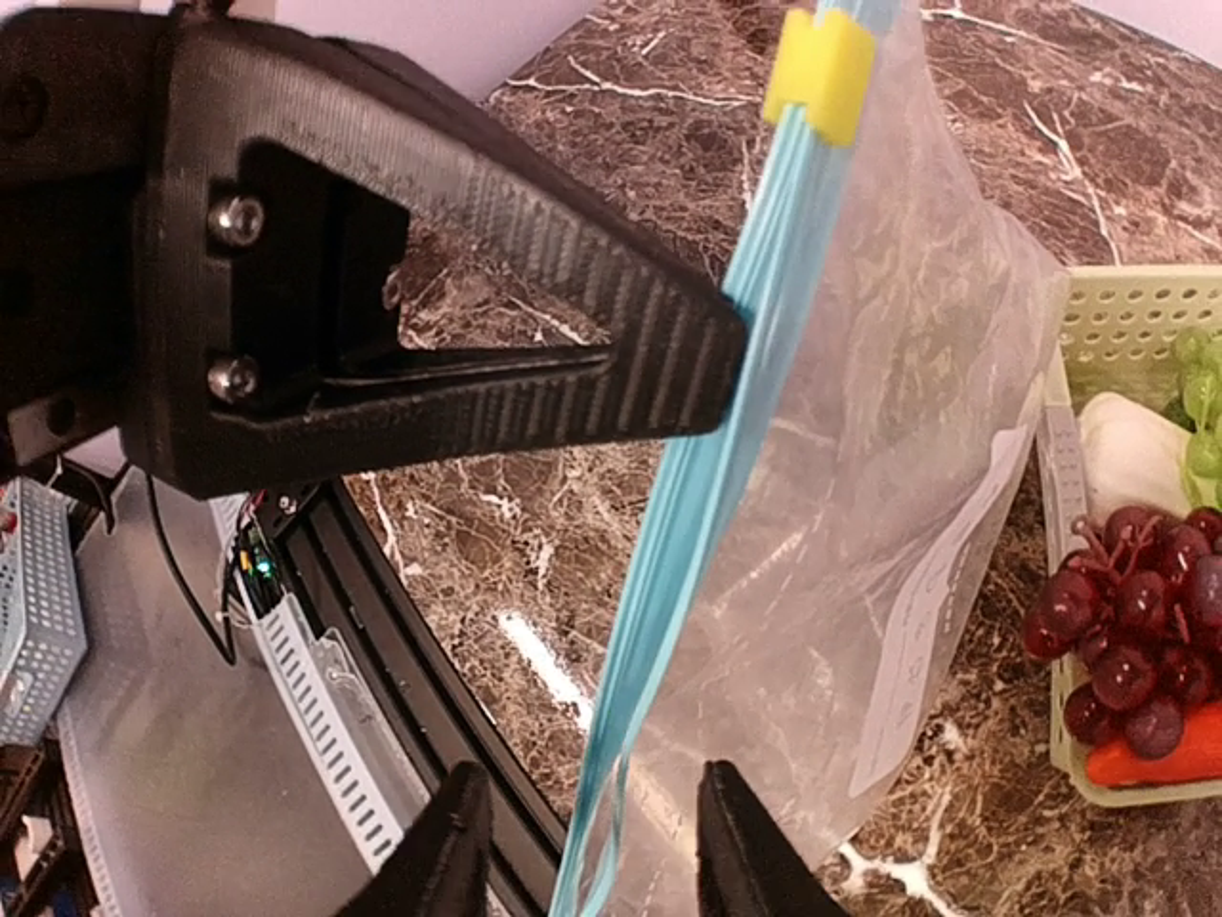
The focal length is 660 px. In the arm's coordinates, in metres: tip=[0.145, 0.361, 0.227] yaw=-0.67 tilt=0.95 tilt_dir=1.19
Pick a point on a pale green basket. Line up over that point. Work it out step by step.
Pale green basket: pixel (1127, 314)
Going straight down, the gripper lands at: (605, 790)
Offset right in the image: about 0.200 m
Offset up in the image: about 0.163 m
Image right, in the arm's axes = (cos(yaw), sin(yaw)) = (cos(-0.67), sin(-0.67)) = (0.784, -0.621)
Image up, in the arm's axes = (-sin(yaw), cos(yaw)) = (0.621, 0.784)
Move = offset right * image right + offset up * image up = 0.200 * (0.784, -0.621) + 0.163 * (0.621, 0.784) = (0.258, 0.004) m
Target = tip + move = (0.145, 0.361) + (0.258, 0.004) = (0.403, 0.365) m
Distance to move = sqrt(0.258^2 + 0.004^2) = 0.258 m
Lined up before moving (within 0.02 m)? 0.258 >= 0.02, so no
